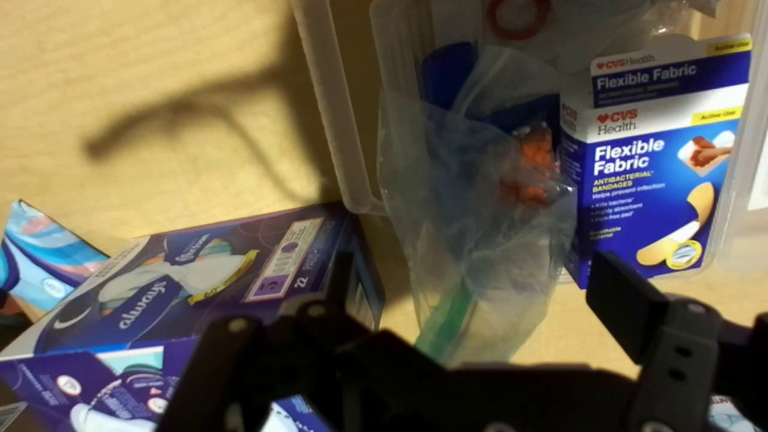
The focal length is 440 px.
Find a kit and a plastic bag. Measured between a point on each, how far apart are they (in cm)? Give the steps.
Kit: pixel (649, 117), depth: about 20.7 cm
Plastic bag: pixel (478, 195), depth: about 24.3 cm
Offset in the image plane: about 8.1 cm
Depth offset = 24.3 - 20.7 = 3.6 cm
Straight-line distance = sqrt(offset in the image plane^2 + depth offset^2) = sqrt(8.1^2 + 3.6^2) = 8.9 cm
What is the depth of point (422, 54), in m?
0.241
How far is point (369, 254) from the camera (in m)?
0.337
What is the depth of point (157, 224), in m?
0.359
